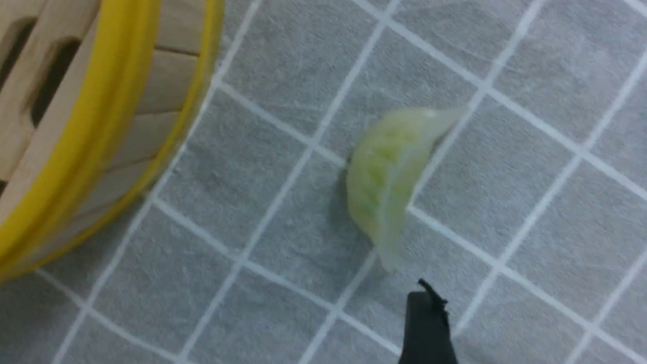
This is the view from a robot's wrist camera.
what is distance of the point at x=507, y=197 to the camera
Looks like 181 millimeters.
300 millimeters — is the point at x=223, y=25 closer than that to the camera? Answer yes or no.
yes
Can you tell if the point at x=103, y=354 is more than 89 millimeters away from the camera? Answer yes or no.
yes
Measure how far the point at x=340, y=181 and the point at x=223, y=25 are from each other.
The distance is about 66 millimeters.
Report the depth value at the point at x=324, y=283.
Depth: 190 millimeters.
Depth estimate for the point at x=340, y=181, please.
Around 186 millimeters.
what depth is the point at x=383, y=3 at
It's 181 millimeters away.
